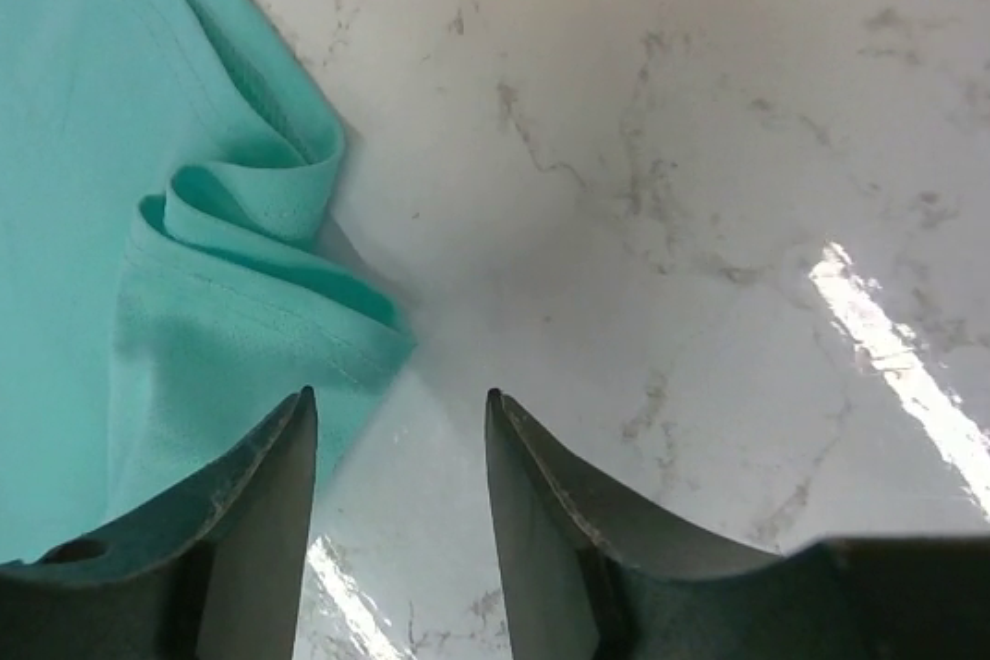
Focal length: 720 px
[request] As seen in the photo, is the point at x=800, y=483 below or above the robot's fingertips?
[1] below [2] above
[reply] [1]
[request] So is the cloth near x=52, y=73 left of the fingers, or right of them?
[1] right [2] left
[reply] [2]
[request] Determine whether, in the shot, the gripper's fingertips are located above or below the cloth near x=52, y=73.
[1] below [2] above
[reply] [1]
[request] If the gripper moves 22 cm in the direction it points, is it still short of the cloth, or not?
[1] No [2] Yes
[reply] [1]
